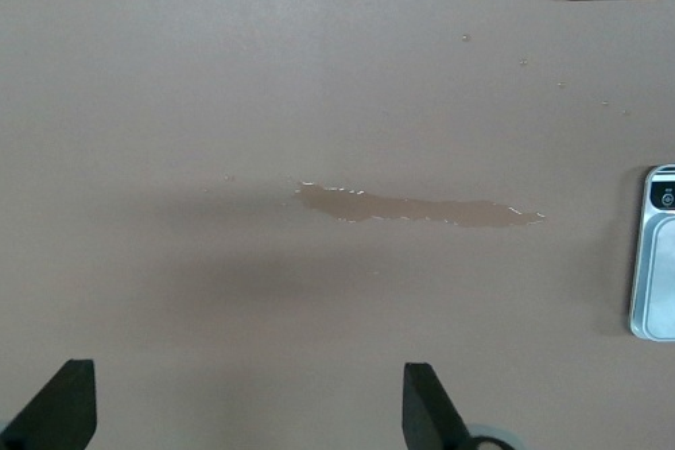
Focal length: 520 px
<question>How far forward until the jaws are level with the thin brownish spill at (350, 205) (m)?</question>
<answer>Around 0.423m</answer>
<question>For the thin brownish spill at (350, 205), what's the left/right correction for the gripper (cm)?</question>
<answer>8.4cm right</answer>
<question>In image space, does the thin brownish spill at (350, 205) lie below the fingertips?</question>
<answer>No</answer>
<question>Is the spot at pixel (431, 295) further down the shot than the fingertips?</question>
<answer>No</answer>
